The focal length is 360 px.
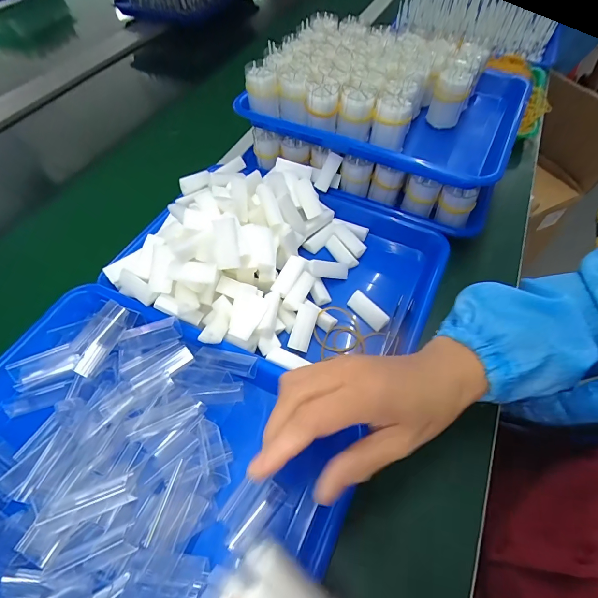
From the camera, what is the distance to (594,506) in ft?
0.686

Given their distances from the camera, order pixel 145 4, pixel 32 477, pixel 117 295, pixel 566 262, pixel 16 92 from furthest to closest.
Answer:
pixel 566 262 > pixel 16 92 > pixel 145 4 > pixel 117 295 > pixel 32 477

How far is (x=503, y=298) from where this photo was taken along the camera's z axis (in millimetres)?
272

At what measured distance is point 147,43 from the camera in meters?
0.899

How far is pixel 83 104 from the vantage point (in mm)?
1109

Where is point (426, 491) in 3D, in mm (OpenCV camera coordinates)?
(125, 190, 345)

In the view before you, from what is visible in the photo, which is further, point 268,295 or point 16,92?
point 16,92

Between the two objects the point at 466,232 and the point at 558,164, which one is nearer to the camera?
the point at 466,232

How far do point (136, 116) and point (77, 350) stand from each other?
1.001m

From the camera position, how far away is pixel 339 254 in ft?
1.386

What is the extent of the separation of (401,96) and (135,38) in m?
0.823

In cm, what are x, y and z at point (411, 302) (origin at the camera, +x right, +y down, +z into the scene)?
(12.1, 0.4, 38.1)

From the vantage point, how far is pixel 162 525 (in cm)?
26.0

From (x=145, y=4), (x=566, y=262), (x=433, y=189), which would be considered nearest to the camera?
(x=433, y=189)

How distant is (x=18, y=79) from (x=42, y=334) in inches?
45.79

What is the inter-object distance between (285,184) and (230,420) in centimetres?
26.2

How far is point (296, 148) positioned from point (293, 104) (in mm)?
52

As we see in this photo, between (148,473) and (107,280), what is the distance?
201 millimetres

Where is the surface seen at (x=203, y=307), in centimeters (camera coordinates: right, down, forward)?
(-9.6, 0.9, 36.0)

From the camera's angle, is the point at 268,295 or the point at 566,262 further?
the point at 566,262

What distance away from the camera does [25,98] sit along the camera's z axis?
3.432 ft

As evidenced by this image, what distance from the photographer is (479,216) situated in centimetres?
42.9

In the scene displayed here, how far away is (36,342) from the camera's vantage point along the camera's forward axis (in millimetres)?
342
